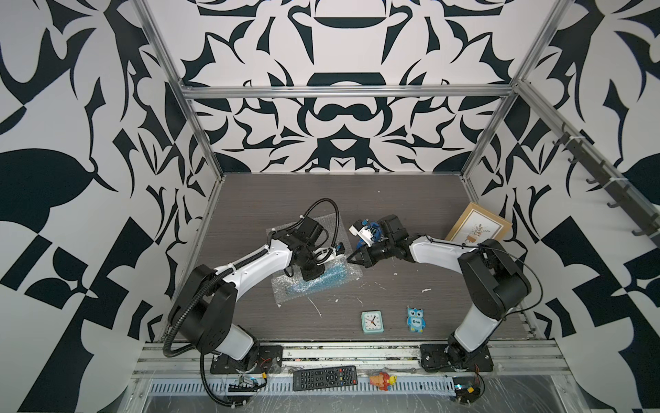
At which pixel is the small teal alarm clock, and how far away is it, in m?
(372, 319), 0.806 m
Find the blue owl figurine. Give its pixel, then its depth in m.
(416, 320), 0.811 m
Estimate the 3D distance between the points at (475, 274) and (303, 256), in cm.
38.8
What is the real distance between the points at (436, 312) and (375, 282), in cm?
21.0
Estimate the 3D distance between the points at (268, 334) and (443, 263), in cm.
56.9
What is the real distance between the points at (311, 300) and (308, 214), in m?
0.32
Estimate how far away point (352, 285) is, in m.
0.89
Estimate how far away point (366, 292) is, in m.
0.89
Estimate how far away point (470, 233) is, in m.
0.93
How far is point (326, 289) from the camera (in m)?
0.87
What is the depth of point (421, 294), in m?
0.88
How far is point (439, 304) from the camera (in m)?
0.87
